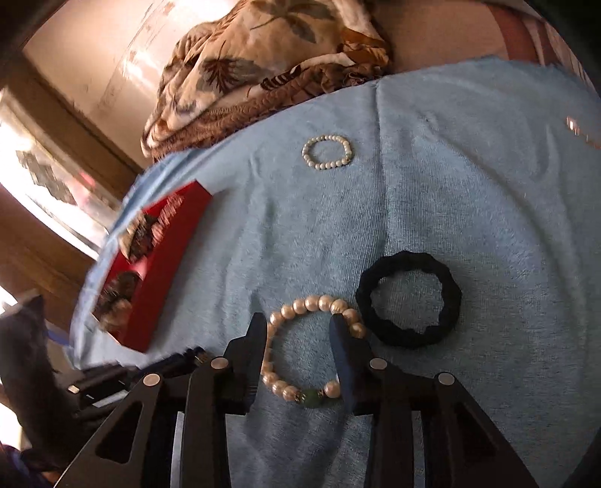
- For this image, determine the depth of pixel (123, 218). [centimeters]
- 63.9 cm
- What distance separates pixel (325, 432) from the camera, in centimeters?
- 9.5 cm
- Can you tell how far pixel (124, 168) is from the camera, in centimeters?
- 97.3 cm
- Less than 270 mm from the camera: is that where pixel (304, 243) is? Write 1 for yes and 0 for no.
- 1
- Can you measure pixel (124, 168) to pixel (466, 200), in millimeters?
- 1476 mm
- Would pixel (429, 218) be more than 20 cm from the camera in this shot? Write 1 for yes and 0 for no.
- 0
